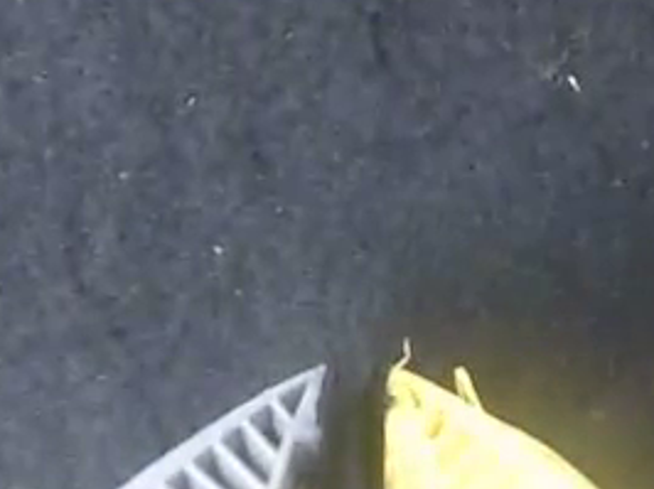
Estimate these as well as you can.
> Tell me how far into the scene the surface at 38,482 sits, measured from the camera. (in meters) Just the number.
0.153
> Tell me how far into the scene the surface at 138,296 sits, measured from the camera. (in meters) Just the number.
0.151
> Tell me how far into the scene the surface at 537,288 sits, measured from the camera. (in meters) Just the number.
0.138
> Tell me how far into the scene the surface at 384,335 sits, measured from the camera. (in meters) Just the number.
0.142
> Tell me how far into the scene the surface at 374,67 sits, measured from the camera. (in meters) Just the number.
0.145
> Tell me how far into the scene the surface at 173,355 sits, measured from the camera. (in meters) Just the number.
0.149
